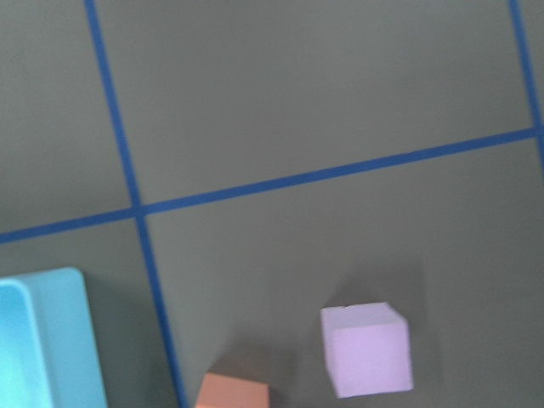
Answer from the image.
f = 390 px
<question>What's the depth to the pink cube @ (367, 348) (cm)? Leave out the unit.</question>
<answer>31.5</answer>
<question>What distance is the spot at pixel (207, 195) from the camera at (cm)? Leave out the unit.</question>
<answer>38.1</answer>
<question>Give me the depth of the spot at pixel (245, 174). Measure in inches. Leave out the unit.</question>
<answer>14.9</answer>
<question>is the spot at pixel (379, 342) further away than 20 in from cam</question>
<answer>nope</answer>
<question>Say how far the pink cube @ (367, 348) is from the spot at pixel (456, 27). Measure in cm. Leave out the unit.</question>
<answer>30.8</answer>
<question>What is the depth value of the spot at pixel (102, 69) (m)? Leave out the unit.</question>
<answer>0.374</answer>
